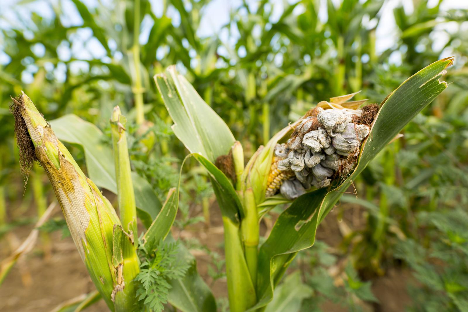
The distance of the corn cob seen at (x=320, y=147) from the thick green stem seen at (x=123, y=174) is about 19.0 centimeters.
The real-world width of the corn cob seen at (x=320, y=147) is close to 6.7 centimeters.
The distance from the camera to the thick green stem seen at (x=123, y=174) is 29.2 centimeters.
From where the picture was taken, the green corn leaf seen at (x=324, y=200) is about 27.8 centimeters away.
